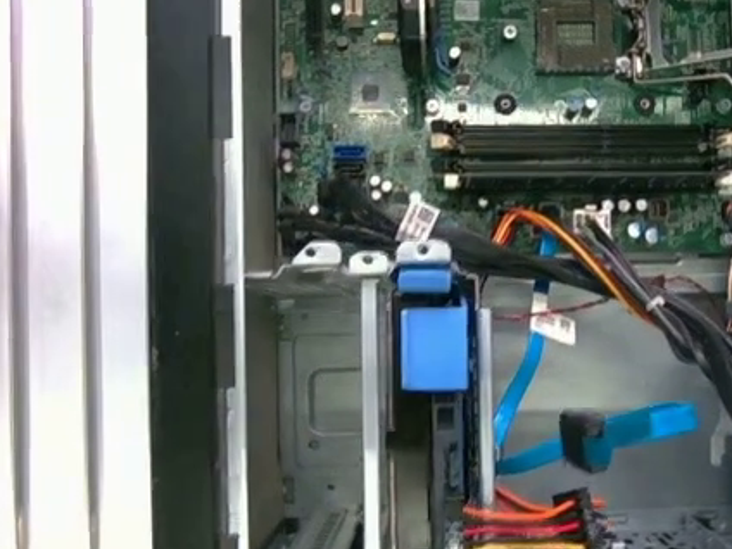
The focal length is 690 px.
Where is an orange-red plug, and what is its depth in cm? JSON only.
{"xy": [567, 530], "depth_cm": 23.1}
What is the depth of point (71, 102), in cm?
37.7
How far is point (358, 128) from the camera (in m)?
0.361
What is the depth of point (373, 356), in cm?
22.3
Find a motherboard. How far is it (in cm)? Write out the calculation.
Pixel: (560, 52)
Edge pixels: (277, 75), (720, 75)
Span in pixels = 720 − 277 = 443 px
Actual span ≈ 23.0 cm
Distance = focal length × actual span ÷ span in pixels = 690 × 23.0 ÷ 443 = 35.8 cm
